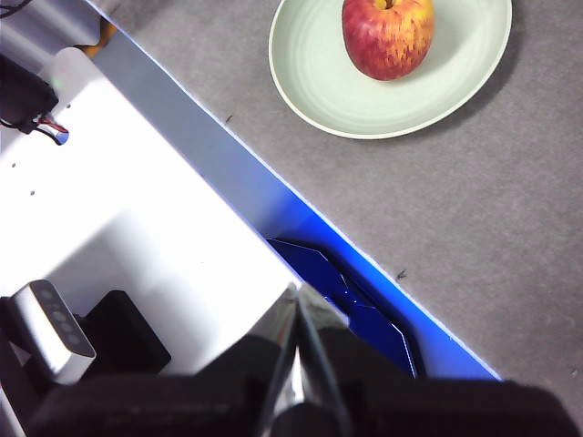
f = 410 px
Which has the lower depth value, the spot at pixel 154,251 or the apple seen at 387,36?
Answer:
the apple seen at 387,36
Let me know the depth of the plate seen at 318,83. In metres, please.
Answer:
0.377 metres
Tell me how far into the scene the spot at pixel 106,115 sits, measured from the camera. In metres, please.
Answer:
0.441 metres
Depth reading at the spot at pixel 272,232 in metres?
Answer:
1.196 metres
